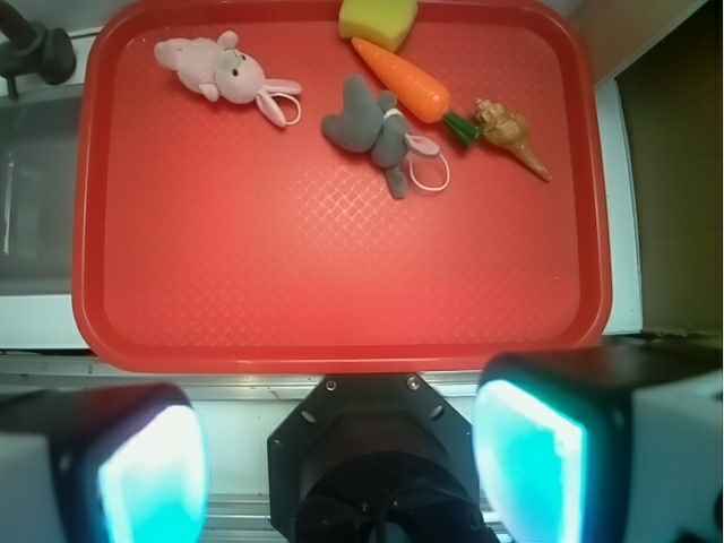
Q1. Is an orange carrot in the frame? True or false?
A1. true

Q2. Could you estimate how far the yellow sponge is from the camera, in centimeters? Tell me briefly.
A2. Roughly 26.8 centimetres from the viewpoint.

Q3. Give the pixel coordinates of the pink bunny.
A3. [221, 71]

